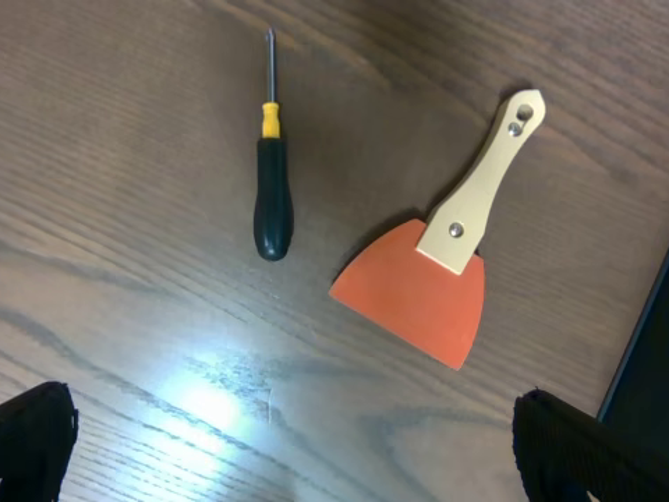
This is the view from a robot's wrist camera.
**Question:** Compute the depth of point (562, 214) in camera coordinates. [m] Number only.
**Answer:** 0.318

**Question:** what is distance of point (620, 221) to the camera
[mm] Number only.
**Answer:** 322

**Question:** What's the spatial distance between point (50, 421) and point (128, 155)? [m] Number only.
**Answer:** 0.237

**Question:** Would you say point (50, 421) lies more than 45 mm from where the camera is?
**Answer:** Yes.

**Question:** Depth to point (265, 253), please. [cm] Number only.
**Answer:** 27.8

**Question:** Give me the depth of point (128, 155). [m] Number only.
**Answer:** 0.284

